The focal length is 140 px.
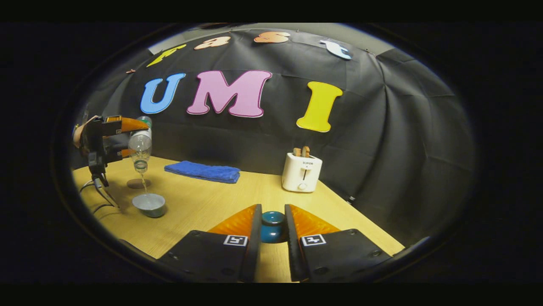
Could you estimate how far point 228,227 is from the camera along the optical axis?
0.294 ft

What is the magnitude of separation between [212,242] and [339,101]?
0.733 m

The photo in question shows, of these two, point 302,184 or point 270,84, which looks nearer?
point 302,184

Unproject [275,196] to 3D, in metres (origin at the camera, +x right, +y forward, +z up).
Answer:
(0.010, 0.449, -0.156)

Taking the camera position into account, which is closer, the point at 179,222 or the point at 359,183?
the point at 179,222

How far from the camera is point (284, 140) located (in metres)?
0.648

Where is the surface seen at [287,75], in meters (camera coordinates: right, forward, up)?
(0.076, 0.561, 0.457)

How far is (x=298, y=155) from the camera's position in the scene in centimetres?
53.2

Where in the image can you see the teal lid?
[272,226]

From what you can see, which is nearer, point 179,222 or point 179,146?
point 179,222

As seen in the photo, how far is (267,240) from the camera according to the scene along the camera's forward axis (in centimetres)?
10.2

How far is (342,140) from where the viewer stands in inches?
24.05

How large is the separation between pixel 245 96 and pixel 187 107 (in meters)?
0.318

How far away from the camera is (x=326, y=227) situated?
0.086 metres

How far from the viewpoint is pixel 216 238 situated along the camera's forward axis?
65 millimetres

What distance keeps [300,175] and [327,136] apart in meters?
0.297

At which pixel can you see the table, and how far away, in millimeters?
(220, 199), 368 millimeters

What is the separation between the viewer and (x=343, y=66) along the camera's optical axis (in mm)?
532

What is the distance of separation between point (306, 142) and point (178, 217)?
61.1cm
